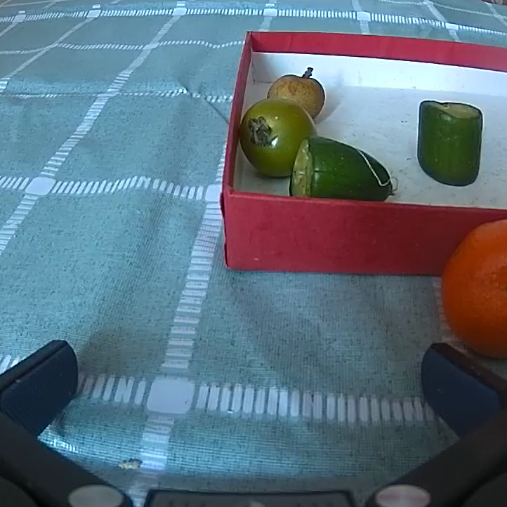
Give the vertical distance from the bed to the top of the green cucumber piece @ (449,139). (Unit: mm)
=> 35 mm
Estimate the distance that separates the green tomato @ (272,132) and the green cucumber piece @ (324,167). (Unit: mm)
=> 33 mm
